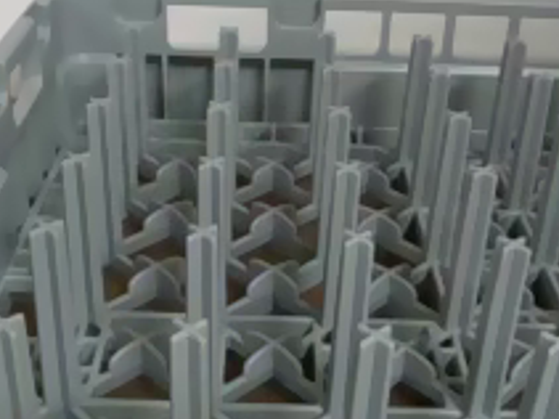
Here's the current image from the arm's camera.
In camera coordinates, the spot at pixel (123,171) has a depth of 46.2 cm.
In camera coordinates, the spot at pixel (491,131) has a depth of 54.1 cm.
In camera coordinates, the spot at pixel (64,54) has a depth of 50.6 cm.
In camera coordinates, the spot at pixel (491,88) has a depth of 54.5 cm.
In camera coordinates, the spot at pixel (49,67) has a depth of 47.8 cm.
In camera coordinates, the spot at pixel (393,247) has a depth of 44.3 cm.
